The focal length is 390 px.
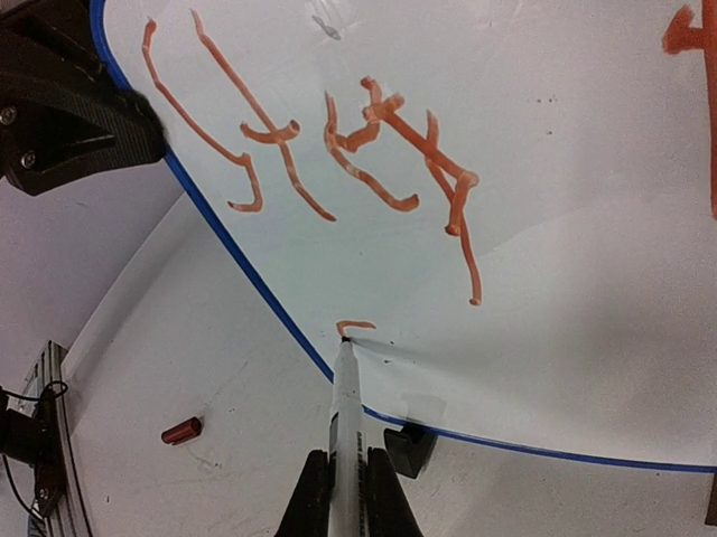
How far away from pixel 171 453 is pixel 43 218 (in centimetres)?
41.1

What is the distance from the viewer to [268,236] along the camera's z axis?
0.114 metres

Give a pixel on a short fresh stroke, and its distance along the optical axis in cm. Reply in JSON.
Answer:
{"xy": [354, 324], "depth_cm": 13.0}

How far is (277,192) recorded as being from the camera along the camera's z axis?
0.098 meters

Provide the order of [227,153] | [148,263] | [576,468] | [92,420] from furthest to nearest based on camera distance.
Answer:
[148,263] > [92,420] > [576,468] > [227,153]

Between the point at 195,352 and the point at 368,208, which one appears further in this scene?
the point at 195,352

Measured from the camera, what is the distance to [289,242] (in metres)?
0.111

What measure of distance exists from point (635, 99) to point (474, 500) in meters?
0.180

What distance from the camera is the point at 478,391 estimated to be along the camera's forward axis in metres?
0.128

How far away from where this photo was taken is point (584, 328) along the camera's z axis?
8.4 centimetres

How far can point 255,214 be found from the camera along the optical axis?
0.108 metres

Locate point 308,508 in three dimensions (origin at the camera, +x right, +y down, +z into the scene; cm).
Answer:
(-0.8, 4.7, 6.7)

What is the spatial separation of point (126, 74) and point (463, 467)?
21.2 cm

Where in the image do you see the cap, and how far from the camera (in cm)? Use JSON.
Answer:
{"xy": [180, 430], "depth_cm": 26.7}

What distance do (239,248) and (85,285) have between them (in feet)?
1.770

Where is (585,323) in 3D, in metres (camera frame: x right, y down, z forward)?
(0.057, 0.013, 0.083)

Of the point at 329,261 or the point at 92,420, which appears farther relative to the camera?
the point at 92,420

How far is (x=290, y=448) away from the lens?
22.6cm

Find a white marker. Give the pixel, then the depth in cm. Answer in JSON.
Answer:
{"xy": [345, 414], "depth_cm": 10.2}

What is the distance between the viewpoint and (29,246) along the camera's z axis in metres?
0.434
